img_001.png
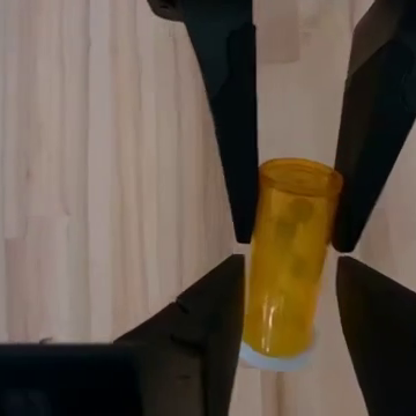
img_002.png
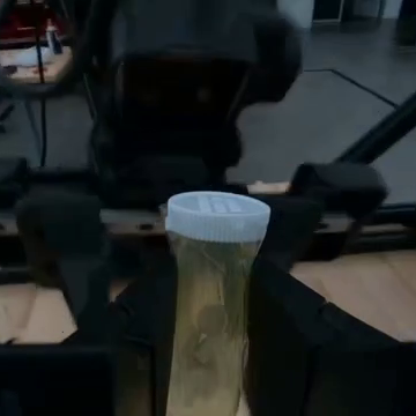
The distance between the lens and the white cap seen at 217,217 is 4 inches.
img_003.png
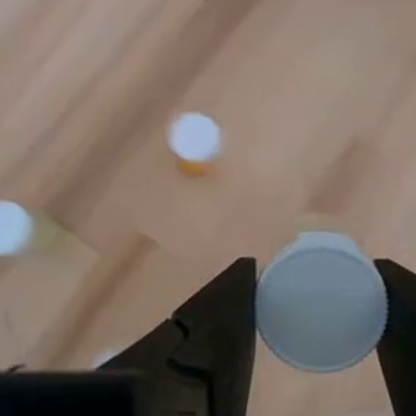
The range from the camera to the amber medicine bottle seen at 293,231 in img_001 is 4 inches.
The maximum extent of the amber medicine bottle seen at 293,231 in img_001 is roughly 2 inches.
